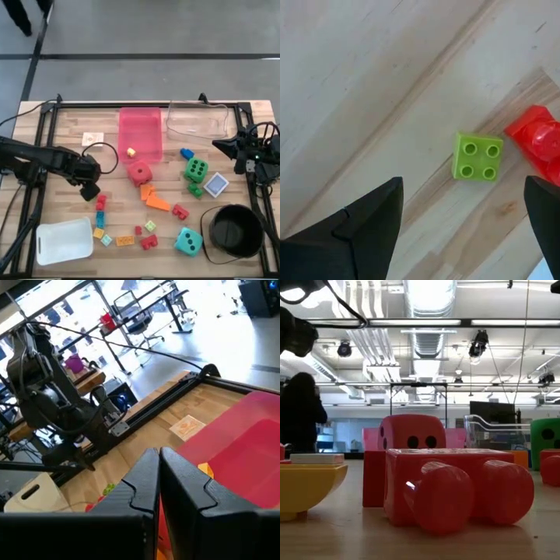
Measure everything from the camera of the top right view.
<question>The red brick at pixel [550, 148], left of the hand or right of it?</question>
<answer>right</answer>
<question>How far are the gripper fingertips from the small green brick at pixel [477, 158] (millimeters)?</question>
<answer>about 71 millimetres</answer>
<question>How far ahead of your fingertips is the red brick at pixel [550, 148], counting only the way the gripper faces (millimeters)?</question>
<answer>about 57 millimetres</answer>
